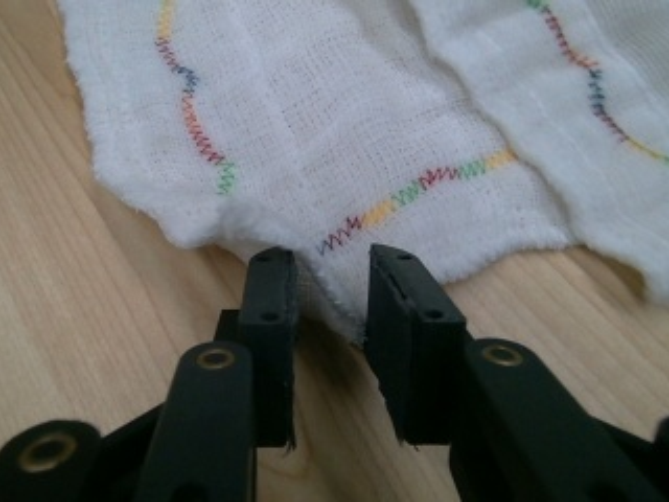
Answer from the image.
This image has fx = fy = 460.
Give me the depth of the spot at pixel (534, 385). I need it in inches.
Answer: Its depth is about 2.5 inches.
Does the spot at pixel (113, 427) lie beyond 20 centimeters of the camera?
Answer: nope
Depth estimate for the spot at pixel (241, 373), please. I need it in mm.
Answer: That's 62 millimeters.
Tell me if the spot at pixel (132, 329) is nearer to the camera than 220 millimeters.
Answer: yep
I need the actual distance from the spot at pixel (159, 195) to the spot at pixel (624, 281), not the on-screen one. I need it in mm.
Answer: Just about 126 millimeters.
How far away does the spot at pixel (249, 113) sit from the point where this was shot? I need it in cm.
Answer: The depth is 13.0 centimeters.
